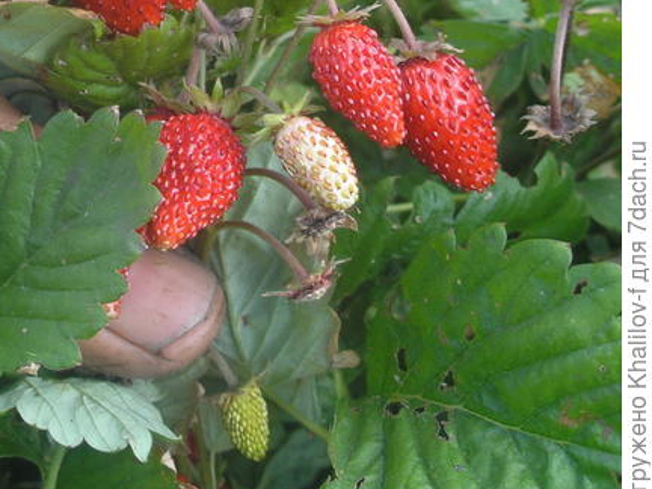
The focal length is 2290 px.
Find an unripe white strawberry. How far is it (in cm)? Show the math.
Position in the image: (319, 162)
Edges: (287, 119), (352, 207)
Size in pixels = √((352 - 287)² + (207 - 119)²) = 109 px
True size ≈ 1.7 cm
Depth = focal length · true size / size in pixels = 2290 · 1.7 / 109 = 35.7 cm
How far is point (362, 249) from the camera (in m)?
0.402
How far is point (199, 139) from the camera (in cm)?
36.4
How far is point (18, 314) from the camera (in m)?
0.371
